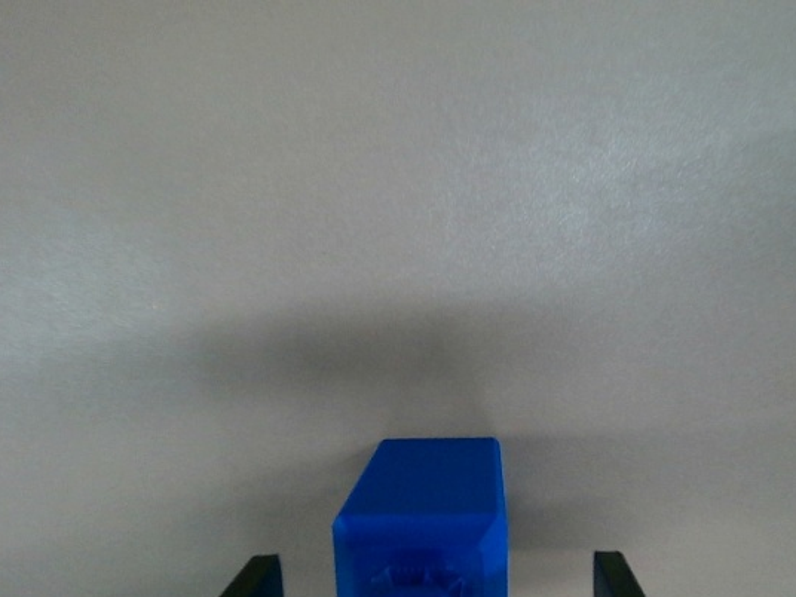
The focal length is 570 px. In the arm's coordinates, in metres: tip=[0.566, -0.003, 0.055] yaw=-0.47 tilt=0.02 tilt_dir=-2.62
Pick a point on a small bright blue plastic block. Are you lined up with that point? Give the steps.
Small bright blue plastic block: pixel (421, 526)
Where the gripper would land: (443, 553)
Offset right in the image ≈ -0.005 m
Offset up in the image ≈ 0.011 m
Image right, in the arm's axes = (cos(yaw), sin(yaw)) = (cos(-0.47), sin(-0.47)) = (0.892, -0.453)
Image up, in the arm's axes = (-sin(yaw), cos(yaw)) = (0.453, 0.892)
Move = offset right * image right + offset up * image up = -0.005 * (0.892, -0.453) + 0.011 * (0.453, 0.892) = (0.001, 0.012) m
New position = tip + move = (0.566, -0.003) + (0.001, 0.012) = (0.567, 0.009) m
Length of the move = sqrt(0.001^2 + 0.012^2) = 0.012 m
Lined up (within 0.02 m)? 0.012 < 0.02, so yes
